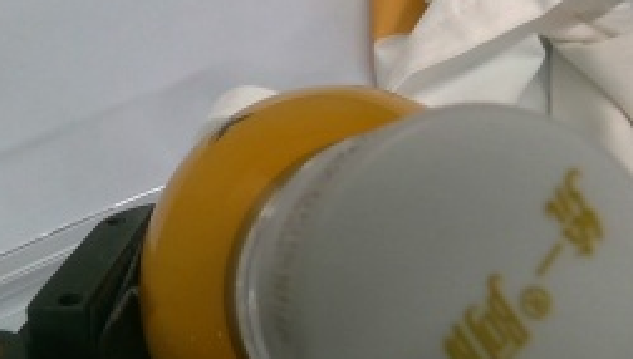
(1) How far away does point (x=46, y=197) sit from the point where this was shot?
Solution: 11.1 in
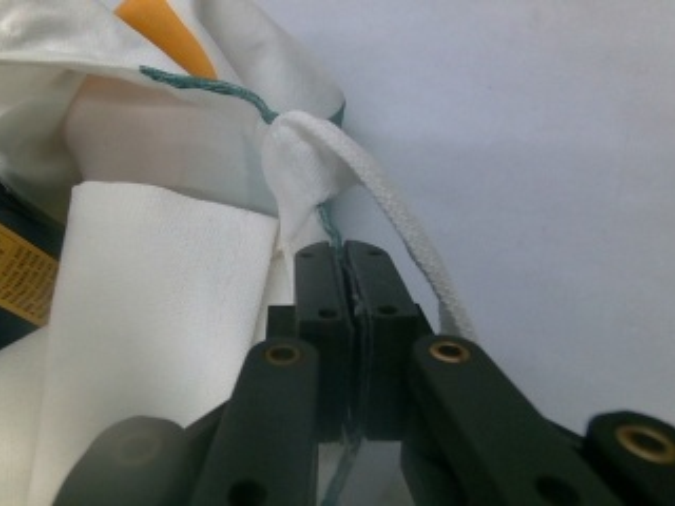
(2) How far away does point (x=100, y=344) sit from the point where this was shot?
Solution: 5.2 in
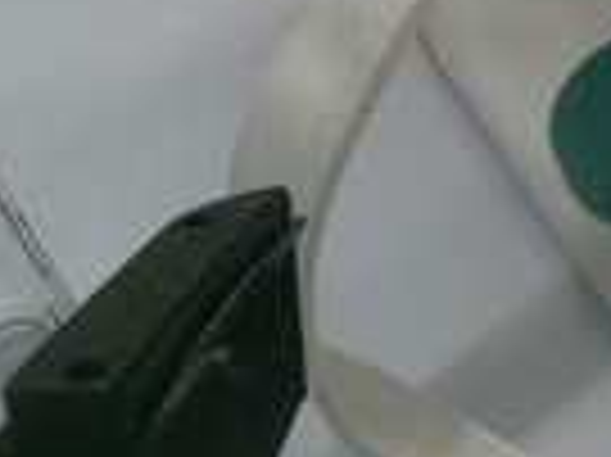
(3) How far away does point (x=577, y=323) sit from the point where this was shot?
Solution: 9.4 in
